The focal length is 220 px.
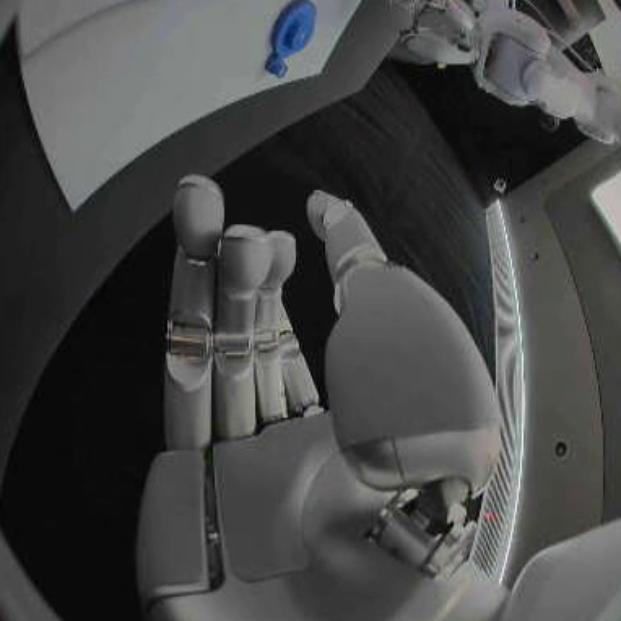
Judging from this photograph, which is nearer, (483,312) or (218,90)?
(218,90)

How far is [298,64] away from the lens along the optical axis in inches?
8.65

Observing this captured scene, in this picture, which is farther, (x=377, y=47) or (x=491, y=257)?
(x=491, y=257)

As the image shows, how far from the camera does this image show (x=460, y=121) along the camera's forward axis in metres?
1.93

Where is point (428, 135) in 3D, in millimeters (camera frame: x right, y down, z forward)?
(1155, -1366, 1682)

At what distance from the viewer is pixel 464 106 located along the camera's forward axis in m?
1.81

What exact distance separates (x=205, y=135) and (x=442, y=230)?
59.48 inches

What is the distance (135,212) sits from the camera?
183 millimetres

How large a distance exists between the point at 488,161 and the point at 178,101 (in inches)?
131.22

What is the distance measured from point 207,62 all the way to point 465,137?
10.566ft

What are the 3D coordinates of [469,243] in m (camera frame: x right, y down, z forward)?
(1.322, -0.431, 1.500)

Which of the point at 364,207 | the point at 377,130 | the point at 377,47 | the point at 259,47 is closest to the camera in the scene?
the point at 259,47

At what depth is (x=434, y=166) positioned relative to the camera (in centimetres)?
152.2

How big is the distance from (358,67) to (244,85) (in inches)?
16.24

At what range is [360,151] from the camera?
102.6 centimetres

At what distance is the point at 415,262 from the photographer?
3.382ft

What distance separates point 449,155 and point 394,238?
1795 mm

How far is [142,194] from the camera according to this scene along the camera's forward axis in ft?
0.58

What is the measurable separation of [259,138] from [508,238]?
102.07 inches

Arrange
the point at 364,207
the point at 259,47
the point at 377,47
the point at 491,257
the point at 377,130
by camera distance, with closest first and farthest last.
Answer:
the point at 259,47 → the point at 377,47 → the point at 364,207 → the point at 377,130 → the point at 491,257

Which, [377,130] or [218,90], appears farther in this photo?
[377,130]

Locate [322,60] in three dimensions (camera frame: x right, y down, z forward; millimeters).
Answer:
(15, -314, 256)

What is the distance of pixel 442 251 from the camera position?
1.21m
